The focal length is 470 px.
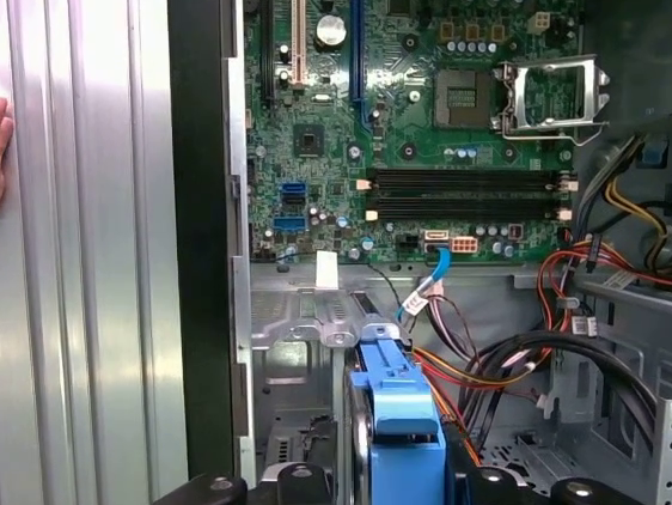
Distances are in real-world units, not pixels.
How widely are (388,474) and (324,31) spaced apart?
0.29m

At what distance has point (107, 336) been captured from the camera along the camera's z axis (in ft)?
1.20

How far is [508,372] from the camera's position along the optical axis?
1.069ft

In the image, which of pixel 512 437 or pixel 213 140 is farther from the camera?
pixel 512 437

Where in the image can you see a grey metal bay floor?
(291, 321)

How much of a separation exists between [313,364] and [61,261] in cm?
20.7

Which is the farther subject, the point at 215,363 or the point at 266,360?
the point at 266,360

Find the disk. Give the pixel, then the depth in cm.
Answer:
(398, 433), 13.0 cm

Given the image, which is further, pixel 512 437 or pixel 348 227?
pixel 512 437

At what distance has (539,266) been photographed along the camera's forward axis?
37.1cm

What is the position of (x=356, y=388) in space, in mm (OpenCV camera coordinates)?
(7, 43, 148)

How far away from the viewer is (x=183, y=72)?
180mm

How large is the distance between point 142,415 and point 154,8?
306 millimetres

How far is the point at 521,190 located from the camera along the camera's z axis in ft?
1.15

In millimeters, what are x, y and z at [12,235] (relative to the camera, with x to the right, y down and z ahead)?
(-241, -13, 353)

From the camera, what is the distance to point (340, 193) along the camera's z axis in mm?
344

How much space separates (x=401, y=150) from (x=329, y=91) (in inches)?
2.60

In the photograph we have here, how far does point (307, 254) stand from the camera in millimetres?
348

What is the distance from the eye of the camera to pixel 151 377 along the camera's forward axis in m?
0.37
